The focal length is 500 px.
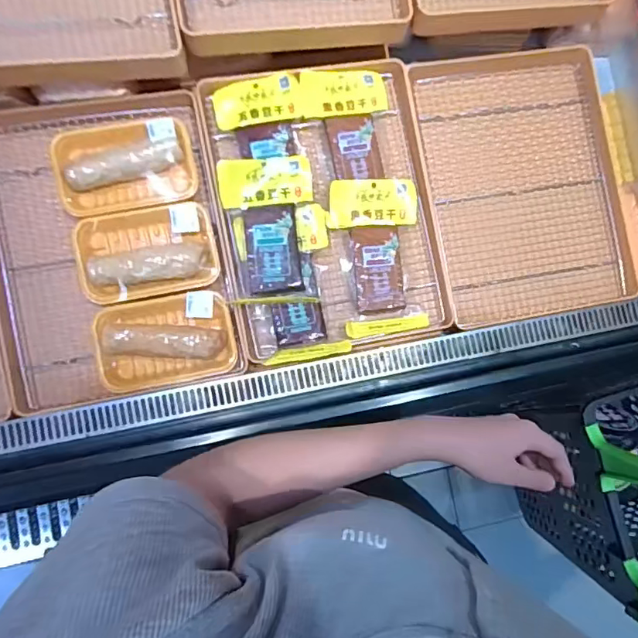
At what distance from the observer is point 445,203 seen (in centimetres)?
76.1

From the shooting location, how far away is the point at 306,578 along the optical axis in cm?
22.3

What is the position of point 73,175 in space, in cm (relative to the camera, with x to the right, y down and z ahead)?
(-30.4, -17.6, 68.7)

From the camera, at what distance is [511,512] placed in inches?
51.25

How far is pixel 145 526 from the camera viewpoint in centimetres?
24.0

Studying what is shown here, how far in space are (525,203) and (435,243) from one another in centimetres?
16.8

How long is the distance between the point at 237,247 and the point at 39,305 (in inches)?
11.10

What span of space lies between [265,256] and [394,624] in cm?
53.6

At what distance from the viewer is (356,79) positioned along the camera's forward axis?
2.485 feet

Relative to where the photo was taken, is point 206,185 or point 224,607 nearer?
point 224,607

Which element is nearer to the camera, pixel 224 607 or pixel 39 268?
pixel 224 607

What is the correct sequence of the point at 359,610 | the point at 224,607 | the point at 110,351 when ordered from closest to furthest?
the point at 224,607 → the point at 359,610 → the point at 110,351

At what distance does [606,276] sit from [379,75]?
1.510 ft

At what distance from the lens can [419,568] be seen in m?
0.245

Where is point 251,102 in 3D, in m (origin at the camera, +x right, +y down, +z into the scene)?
(-0.088, -0.299, 0.746)

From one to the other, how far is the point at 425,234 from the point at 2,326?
58.3 cm

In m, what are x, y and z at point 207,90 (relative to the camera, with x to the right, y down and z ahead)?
(-0.149, -0.315, 0.753)

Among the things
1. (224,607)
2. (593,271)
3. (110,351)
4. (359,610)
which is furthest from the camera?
(593,271)

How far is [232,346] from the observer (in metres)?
0.693

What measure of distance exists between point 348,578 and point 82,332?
0.625 m

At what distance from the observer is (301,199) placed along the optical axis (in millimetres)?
718

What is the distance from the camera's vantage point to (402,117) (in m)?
0.759

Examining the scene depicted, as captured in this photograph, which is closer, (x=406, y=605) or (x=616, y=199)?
(x=406, y=605)
